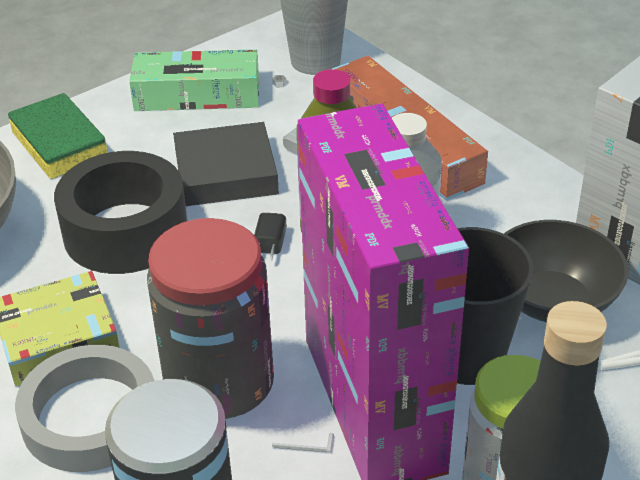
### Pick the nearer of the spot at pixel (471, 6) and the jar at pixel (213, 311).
I'd say the jar at pixel (213, 311).

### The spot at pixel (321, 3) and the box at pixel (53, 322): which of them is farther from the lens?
the spot at pixel (321, 3)

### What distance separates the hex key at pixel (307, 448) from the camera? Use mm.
Approximately 822mm.

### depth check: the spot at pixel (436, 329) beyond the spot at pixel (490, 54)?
No.

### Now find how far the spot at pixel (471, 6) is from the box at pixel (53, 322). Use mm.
I get 1971mm.

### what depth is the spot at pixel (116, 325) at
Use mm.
Maybe 923mm.

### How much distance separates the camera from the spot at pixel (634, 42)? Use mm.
Close to 2546mm.

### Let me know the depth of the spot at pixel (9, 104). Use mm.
The depth is 2410mm.

